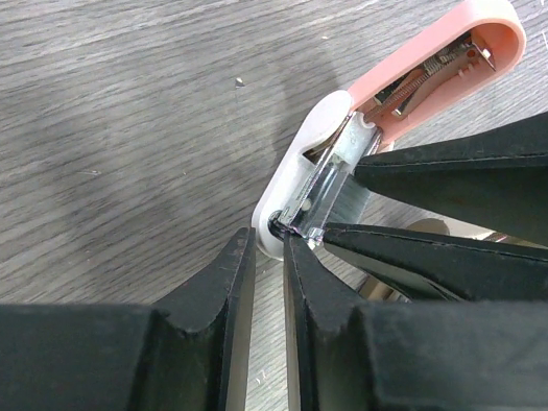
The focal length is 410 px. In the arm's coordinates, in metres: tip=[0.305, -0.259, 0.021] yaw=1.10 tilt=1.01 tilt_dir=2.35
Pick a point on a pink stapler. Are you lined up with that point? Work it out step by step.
Pink stapler: pixel (473, 44)
Spot straight below the gripper: (266, 238)
Gap right in the picture ≈ 0.041 m
Gap up in the picture ≈ 0.061 m
Picture right, in the arm's axes = (cos(yaw), sin(yaw)) = (cos(1.10), sin(1.10)) = (0.454, 0.891)
Picture up, in the arm's axes = (-sin(yaw), cos(yaw)) = (-0.891, 0.454)
Move = gap right * picture right + gap up * picture up = 0.041 * (0.454, 0.891) + 0.061 * (-0.891, 0.454) = (-0.036, 0.064) m
Goal = tip + move = (0.305, -0.259) + (-0.036, 0.064) = (0.269, -0.195) m
Length of the move = sqrt((-0.036)^2 + 0.064^2) = 0.073 m
Lined up (within 0.02 m)? 0.073 >= 0.02, so no
